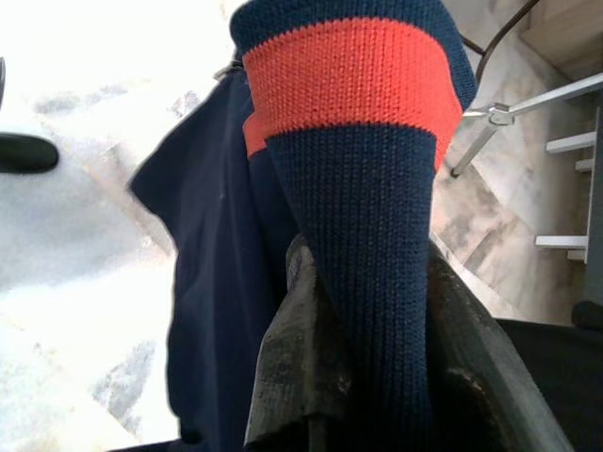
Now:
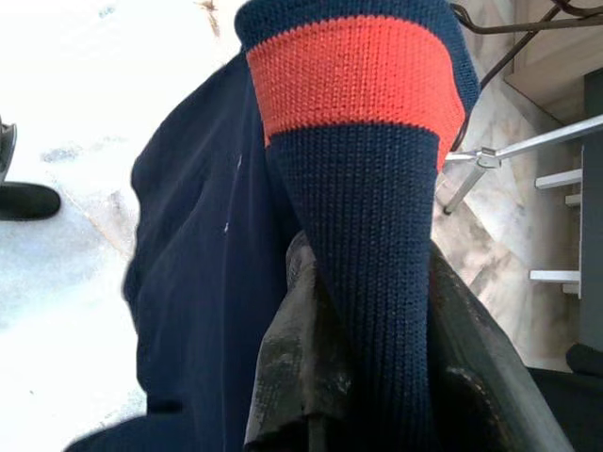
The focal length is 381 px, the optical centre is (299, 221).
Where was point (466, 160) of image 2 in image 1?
[478, 117]
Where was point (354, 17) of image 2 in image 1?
moved
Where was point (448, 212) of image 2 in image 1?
[456, 174]
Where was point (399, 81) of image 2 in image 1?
moved
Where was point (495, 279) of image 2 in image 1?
[500, 244]
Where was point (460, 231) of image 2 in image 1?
[467, 194]
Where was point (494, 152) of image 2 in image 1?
[507, 107]
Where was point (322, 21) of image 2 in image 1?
moved
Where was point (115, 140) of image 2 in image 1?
[113, 92]
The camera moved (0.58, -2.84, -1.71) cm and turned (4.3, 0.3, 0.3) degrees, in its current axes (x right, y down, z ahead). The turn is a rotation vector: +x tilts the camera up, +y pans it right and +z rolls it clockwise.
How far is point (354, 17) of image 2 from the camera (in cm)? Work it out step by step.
Match in image 1: it moved, so can't triangulate
Estimated depth ≈ 5.7 cm
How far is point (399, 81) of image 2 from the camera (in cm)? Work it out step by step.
Match in image 1: it moved, so can't triangulate
Estimated depth ≈ 5.8 cm
